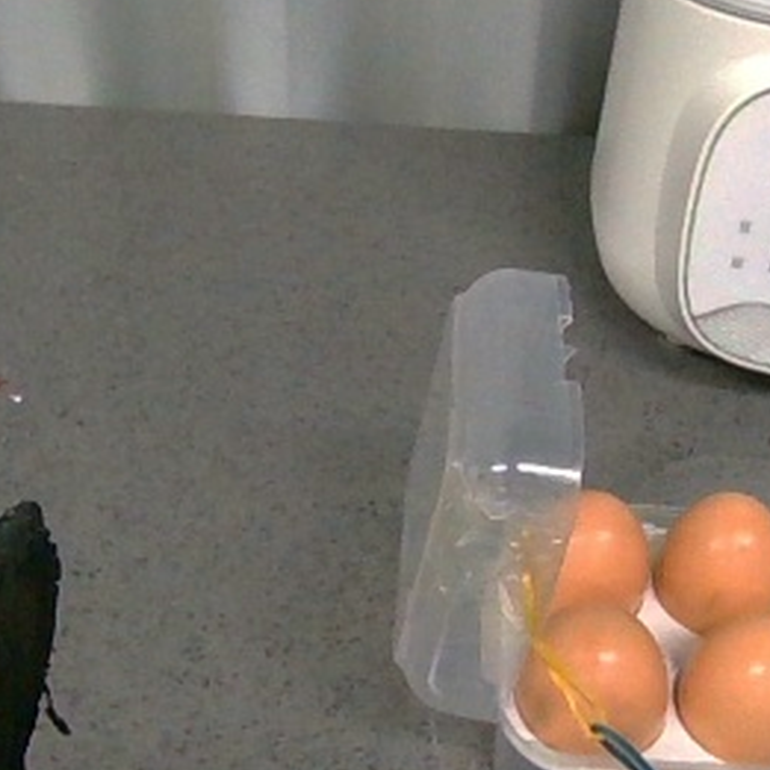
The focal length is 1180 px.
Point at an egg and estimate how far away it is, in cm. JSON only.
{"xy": [756, 694], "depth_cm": 31.3}
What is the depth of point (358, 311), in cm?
56.0
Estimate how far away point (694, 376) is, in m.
0.527
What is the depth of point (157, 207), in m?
0.646
